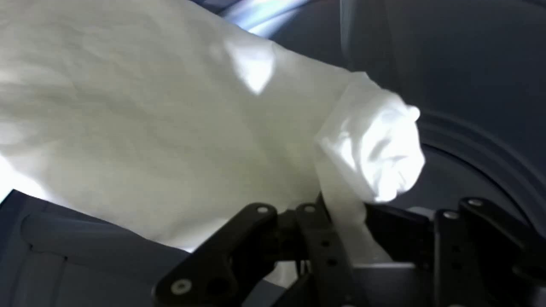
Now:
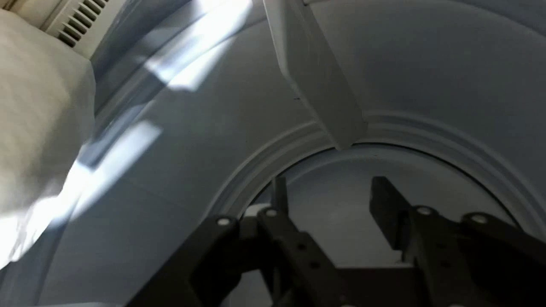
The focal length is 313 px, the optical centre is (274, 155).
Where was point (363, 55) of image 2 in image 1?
[422, 48]
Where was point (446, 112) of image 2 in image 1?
[493, 120]
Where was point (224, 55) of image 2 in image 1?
[286, 25]
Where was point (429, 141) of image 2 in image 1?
[467, 148]
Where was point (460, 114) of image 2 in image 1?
[507, 125]
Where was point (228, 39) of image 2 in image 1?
[293, 9]
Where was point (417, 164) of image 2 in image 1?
[449, 169]
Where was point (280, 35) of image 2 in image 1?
[348, 12]
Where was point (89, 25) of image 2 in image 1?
out of view
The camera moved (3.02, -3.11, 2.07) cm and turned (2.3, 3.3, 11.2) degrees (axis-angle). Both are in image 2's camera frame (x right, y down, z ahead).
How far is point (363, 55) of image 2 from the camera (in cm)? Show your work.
In image 1: (422, 48)
Lens distortion: small
Corrected for the turn = (422, 48) rotated by (-2.3, -3.3, -11.2) degrees = (377, 40)
Shift in y = 40 - 55 = -15 px
Pixels from centre = 40 - 155 = -115 px
Depth = (focal length · move down - pixels from centre · move ahead) / shift = (313 · (-3.11) - (-115) · 2.07) / (-15) = (-973.43 - (-238.05)) / (-15) = -735.38 / (-15) = 49.0 cm
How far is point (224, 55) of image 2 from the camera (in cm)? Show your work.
In image 1: (286, 25)
Lens distortion: small
Corrected for the turn = (286, 25) rotated by (-2.3, -3.3, -11.2) degrees = (244, 41)
Shift in x = 244 - 224 = 20 px
Pixels from centre = 244 - 274 = -30 px
Depth = (focal length · move right - pixels from centre · move ahead) / shift = (313 · 3.02 - (-30) · 2.07) / 20 = (945.26 - (-62.1)) / 20 = 1007.36 / 20 = 50.4 cm
